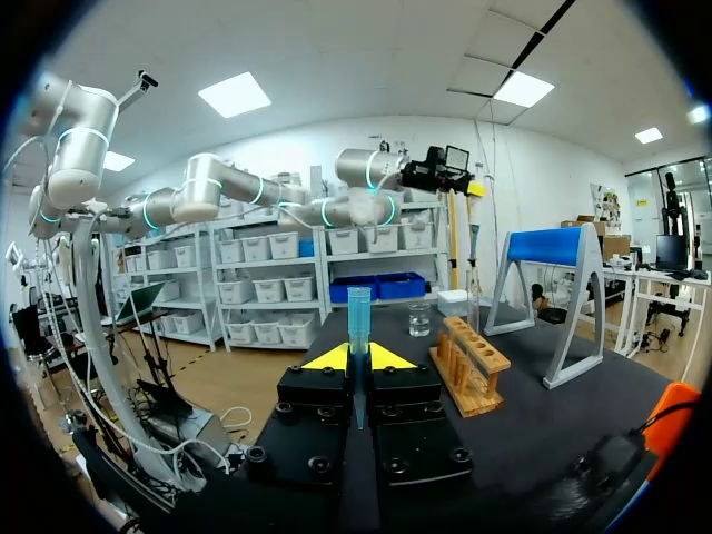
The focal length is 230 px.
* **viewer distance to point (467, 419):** 26 cm
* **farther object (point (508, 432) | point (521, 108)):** Point (521, 108)
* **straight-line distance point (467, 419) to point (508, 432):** 7 cm
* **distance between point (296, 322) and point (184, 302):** 157 cm
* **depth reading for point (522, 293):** 255 cm
